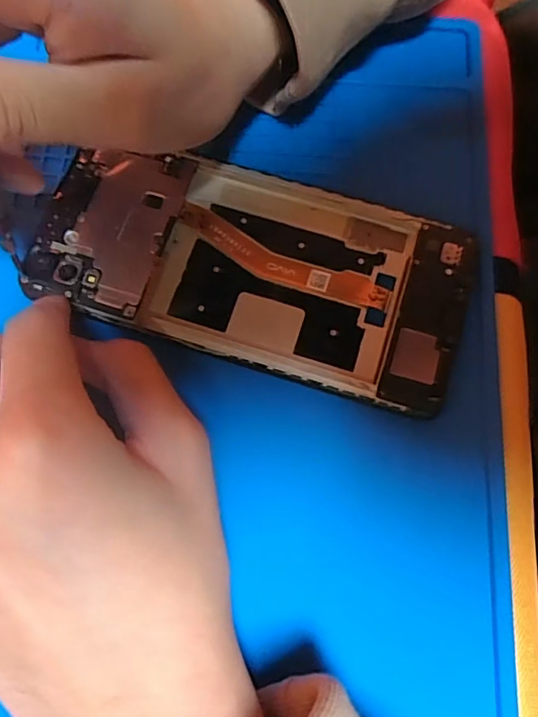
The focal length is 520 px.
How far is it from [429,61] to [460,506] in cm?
17.6

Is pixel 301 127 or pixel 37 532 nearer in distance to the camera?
pixel 37 532

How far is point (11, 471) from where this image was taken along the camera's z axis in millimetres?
104

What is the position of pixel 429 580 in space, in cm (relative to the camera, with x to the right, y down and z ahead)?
(5.0, 6.9, 16.1)

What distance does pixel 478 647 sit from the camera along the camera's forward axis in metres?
0.157

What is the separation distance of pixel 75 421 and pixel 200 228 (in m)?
0.098

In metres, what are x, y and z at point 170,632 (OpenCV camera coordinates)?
(-0.023, 0.063, 0.121)

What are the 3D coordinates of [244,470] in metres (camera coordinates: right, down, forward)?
(-0.008, 0.036, 0.169)

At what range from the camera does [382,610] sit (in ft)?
0.518

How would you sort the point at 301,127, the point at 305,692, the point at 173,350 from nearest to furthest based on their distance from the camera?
the point at 305,692, the point at 173,350, the point at 301,127

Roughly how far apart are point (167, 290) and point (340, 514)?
95 mm

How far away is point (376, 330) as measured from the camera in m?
0.178

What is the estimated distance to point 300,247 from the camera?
187 millimetres

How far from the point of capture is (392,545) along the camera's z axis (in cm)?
16.3

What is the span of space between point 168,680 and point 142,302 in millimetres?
112

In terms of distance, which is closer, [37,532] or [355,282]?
[37,532]

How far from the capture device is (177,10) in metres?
0.135

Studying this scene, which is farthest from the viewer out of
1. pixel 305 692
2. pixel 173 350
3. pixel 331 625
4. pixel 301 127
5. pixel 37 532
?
pixel 301 127

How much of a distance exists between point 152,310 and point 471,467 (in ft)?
0.389

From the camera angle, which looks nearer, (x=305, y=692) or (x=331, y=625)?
(x=305, y=692)

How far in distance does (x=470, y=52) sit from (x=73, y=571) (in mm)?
238

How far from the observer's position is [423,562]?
0.534 feet

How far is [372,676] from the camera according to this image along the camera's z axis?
6.01 inches
